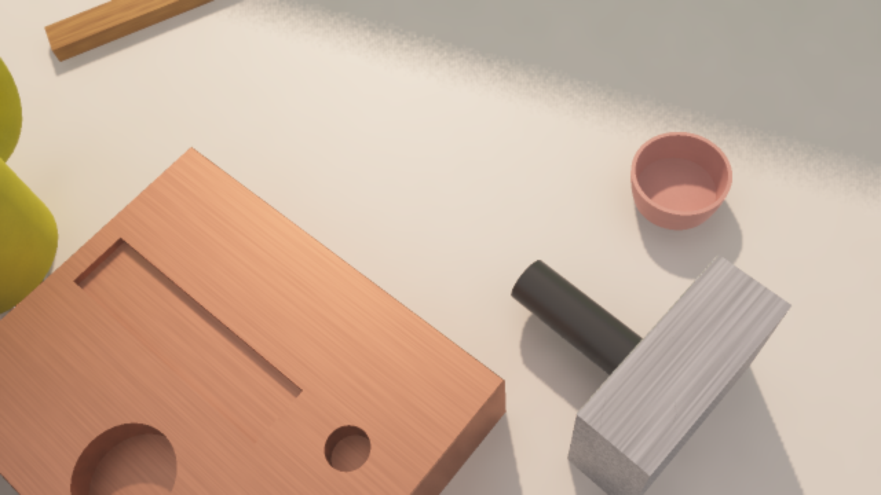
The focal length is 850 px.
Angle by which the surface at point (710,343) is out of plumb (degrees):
90
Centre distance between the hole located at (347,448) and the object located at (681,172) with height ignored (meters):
0.179
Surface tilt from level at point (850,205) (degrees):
0
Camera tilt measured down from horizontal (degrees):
62
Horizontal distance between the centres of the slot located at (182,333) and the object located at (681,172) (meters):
0.211
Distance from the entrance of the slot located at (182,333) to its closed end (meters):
0.004
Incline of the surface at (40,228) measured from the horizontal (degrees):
90
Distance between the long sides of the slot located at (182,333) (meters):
0.025
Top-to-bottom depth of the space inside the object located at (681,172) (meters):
0.015
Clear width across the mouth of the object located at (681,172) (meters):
0.038
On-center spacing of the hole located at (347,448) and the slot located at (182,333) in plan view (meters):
0.079
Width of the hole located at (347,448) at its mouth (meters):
0.016
